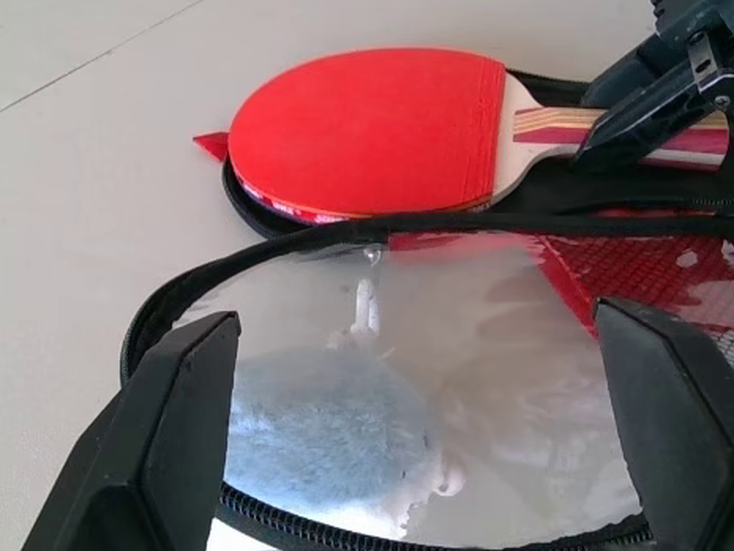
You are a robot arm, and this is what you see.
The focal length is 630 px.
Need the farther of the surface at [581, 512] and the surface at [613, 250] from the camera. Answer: surface at [613, 250]
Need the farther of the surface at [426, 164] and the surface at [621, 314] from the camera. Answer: surface at [426, 164]
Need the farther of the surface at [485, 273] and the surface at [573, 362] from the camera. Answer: surface at [485, 273]
